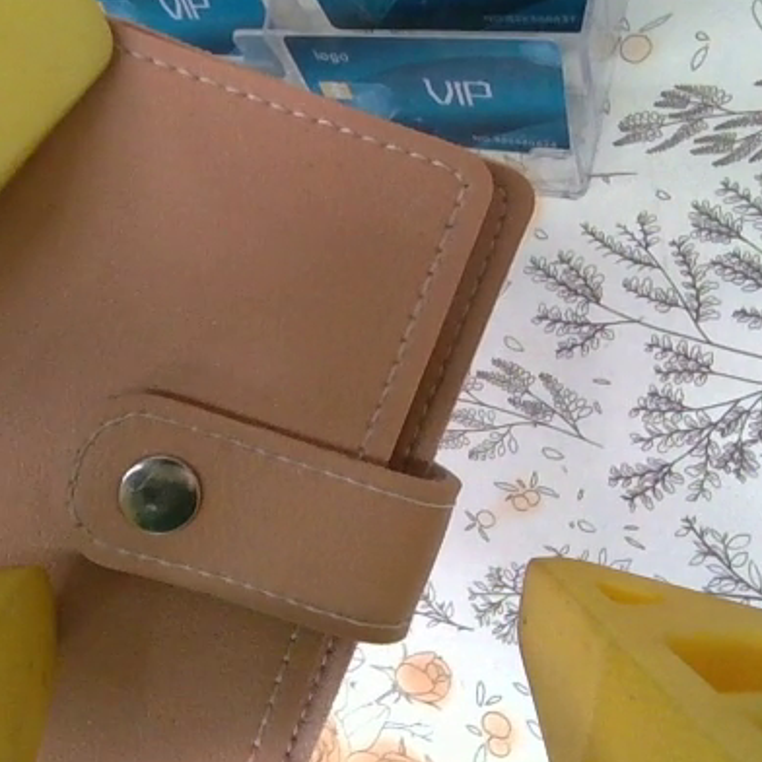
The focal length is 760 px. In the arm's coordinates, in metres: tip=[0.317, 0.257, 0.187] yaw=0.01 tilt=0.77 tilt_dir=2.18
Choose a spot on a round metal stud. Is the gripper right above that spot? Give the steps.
Round metal stud: at (160, 492)
Spot straight below the gripper: (289, 601)
Offset right in the image ≈ -0.006 m
Offset up in the image ≈ 0.014 m
Image right, in the arm's axes = (cos(yaw), sin(yaw)) = (cos(0.01), sin(0.01)) = (1.000, 0.010)
Image up, in the arm's axes = (-sin(yaw), cos(yaw)) = (-0.010, 1.000)
Move = offset right * image right + offset up * image up = -0.006 * (1.000, 0.010) + 0.014 * (-0.010, 1.000) = (-0.006, 0.014) m
Target = tip + move = (0.317, 0.257) + (-0.006, 0.014) = (0.311, 0.271) m
Distance to move = sqrt((-0.006)^2 + 0.014^2) = 0.015 m
Lined up (within 0.02 m)? 0.015 < 0.02, so yes
